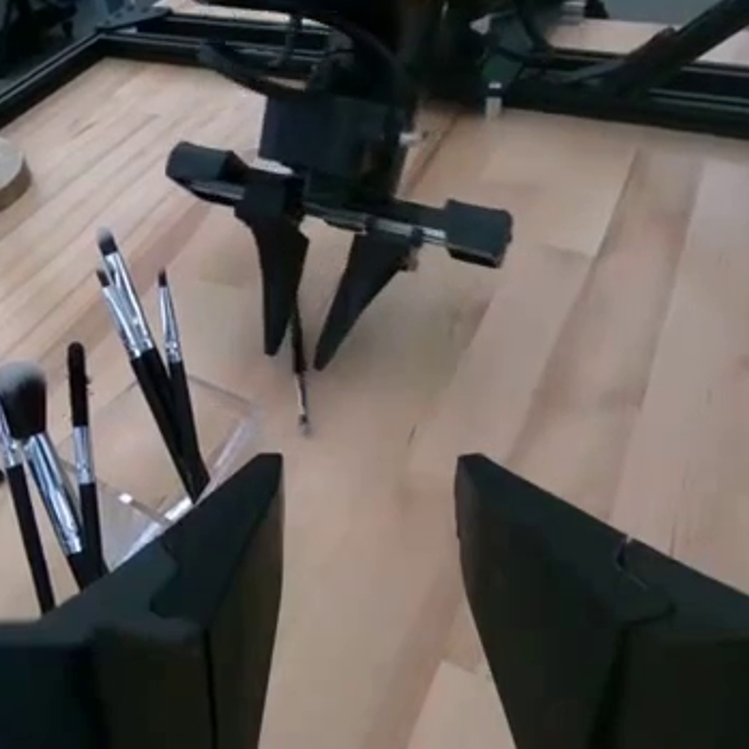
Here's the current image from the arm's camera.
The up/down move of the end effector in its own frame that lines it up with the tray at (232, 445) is 10.3 cm down.
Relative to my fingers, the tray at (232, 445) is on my left.
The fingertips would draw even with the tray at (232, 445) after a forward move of 22.6 cm.
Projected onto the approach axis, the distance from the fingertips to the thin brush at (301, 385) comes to 25.5 cm.
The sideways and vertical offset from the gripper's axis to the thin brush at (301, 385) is 1.5 cm left and 8.2 cm down.
